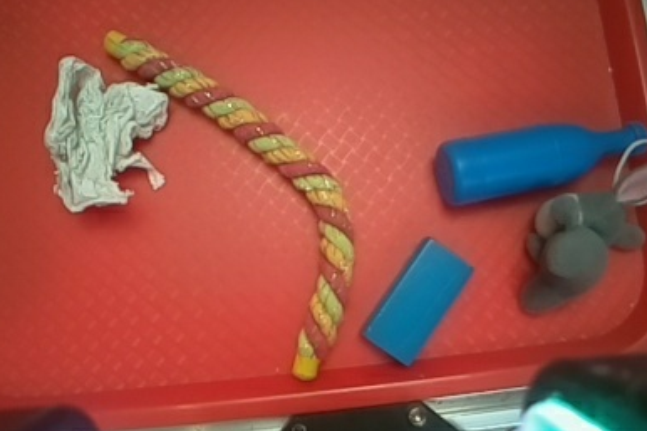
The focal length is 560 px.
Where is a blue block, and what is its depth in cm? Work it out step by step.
Position in the image: (414, 301)
Endpoints: (384, 353), (451, 252)
Size in pixels = sqrt((451 - 384)^2 + (353 - 252)^2) = 121 px
True size ≈ 6.1 cm
Distance = focal length * true size / size in pixels = 560 * 6.1 / 121 = 28.2 cm
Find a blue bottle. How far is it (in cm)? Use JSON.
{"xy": [538, 160], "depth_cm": 27.5}
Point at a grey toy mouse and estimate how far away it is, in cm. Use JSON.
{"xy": [580, 249], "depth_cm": 26.7}
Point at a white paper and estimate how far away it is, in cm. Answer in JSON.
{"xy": [101, 135], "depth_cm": 27.5}
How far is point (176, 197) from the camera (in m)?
0.29
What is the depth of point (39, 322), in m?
0.29
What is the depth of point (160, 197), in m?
0.29
